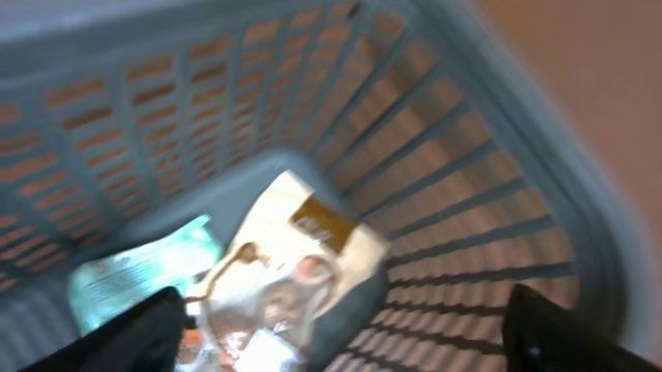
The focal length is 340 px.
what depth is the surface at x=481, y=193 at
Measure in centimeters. 27.5 centimeters, roughly.
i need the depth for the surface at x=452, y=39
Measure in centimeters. Close to 23.4 centimeters.
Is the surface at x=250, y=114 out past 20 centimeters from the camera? yes
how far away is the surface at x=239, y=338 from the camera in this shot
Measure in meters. It's 0.310 meters away.
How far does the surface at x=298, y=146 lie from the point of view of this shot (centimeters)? Estimated at 40.2 centimeters.
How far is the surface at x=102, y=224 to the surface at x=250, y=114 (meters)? 0.157 meters or so.
